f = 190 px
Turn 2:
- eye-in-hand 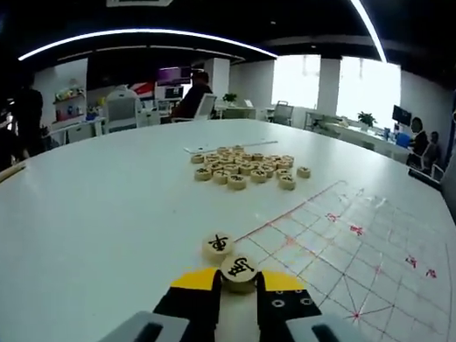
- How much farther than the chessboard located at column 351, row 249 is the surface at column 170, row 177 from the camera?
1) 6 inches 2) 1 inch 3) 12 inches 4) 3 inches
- 1)
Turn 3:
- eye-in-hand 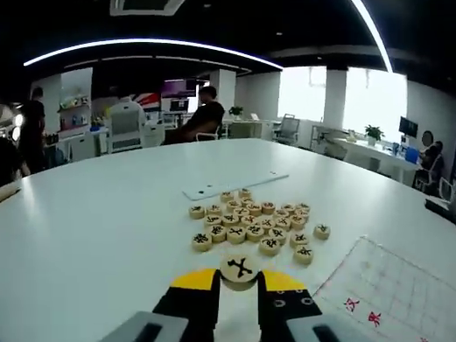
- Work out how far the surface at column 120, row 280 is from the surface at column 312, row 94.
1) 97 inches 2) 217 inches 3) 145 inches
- 2)
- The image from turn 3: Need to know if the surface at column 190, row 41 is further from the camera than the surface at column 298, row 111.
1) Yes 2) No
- 2)
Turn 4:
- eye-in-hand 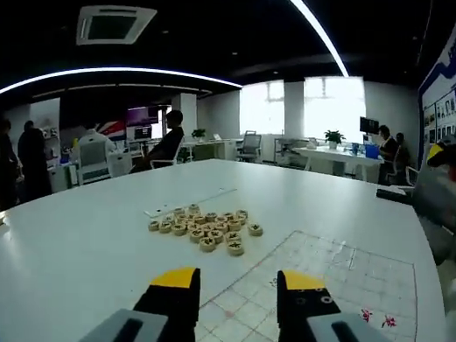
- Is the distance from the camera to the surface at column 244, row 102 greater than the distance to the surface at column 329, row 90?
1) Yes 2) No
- 1)
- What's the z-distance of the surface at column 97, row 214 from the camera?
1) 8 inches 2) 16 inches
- 2)
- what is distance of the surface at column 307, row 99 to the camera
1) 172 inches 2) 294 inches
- 1)
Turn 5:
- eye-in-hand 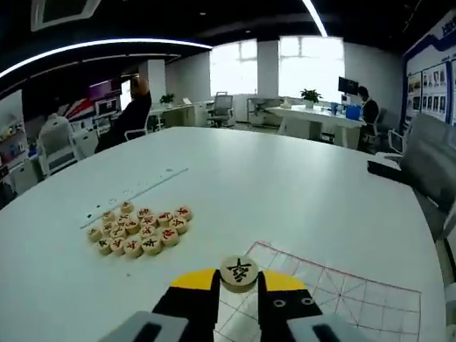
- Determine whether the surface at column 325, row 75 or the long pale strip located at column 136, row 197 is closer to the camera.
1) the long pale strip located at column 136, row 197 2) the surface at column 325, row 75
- 1)
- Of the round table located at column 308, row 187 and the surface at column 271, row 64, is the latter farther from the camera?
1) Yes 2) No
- 1)
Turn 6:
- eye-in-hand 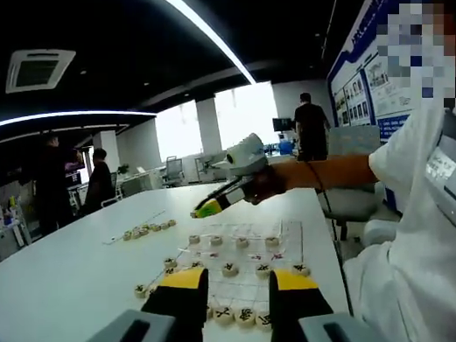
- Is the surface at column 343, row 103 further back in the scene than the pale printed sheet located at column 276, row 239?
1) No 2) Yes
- 2)
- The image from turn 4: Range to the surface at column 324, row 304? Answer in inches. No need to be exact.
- 2 inches
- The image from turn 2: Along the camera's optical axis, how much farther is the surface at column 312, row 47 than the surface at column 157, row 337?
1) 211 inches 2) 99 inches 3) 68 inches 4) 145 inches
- 4)
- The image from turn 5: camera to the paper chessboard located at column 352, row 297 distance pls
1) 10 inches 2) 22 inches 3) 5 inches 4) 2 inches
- 3)
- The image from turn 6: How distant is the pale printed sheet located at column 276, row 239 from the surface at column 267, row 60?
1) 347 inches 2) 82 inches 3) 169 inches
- 3)
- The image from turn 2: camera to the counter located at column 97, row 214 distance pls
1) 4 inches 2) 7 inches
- 2)
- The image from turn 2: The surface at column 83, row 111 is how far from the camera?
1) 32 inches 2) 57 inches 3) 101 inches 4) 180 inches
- 3)
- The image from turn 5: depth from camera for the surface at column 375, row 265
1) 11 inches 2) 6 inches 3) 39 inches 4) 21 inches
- 2)
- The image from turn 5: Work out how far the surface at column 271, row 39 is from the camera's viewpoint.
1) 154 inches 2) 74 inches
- 1)
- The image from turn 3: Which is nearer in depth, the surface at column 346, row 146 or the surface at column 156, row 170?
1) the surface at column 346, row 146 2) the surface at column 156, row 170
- 2)
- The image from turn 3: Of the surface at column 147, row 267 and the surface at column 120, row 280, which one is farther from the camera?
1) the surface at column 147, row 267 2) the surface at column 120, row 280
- 1)
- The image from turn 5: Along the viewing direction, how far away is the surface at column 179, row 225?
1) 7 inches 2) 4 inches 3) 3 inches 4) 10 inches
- 4)
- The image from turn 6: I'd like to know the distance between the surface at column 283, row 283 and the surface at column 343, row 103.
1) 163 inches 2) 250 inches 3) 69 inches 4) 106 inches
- 1)
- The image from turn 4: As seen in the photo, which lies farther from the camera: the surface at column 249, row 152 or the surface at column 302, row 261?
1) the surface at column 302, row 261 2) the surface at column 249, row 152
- 2)
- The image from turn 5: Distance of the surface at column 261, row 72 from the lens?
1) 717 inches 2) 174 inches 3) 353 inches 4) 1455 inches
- 2)
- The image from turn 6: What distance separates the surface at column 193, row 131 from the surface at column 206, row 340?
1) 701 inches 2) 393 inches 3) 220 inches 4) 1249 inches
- 3)
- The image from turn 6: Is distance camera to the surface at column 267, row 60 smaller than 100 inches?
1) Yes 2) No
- 2)
